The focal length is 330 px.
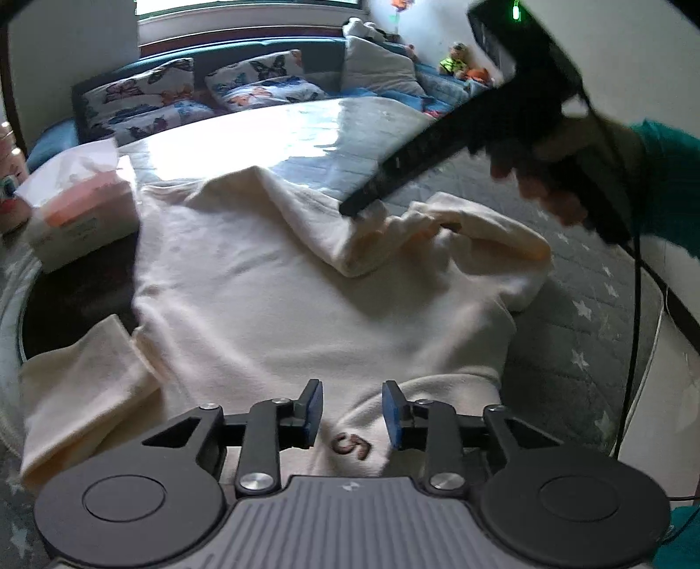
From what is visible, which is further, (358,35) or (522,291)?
(358,35)

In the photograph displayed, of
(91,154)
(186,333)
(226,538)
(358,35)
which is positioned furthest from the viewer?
(358,35)

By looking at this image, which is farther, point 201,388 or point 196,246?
point 196,246

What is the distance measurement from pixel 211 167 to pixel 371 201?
0.812 ft

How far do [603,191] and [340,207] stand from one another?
0.191 m

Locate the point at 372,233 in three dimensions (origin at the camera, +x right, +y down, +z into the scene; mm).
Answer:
(17, -39, 249)

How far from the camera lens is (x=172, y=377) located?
17.0cm

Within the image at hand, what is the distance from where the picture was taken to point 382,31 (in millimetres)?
1931

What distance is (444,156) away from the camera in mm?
173

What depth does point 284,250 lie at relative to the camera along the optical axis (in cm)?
26.3

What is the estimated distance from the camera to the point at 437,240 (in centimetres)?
26.4

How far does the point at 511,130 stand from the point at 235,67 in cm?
184.1

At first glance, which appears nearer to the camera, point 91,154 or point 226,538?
point 226,538

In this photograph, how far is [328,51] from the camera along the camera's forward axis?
5.789ft

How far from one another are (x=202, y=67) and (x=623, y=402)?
79.85 inches

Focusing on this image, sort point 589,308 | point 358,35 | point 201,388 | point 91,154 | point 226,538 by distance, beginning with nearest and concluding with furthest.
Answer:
point 226,538
point 201,388
point 91,154
point 589,308
point 358,35

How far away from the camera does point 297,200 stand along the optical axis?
10.86 inches

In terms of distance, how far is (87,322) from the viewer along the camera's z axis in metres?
0.196

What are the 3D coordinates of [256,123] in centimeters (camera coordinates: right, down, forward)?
(-15.2, -26.6, 47.4)

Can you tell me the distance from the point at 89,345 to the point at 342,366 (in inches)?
6.80

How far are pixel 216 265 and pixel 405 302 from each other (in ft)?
0.492

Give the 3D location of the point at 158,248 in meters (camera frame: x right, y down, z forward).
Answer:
(-0.168, -0.035, 0.251)

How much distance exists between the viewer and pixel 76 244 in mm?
223
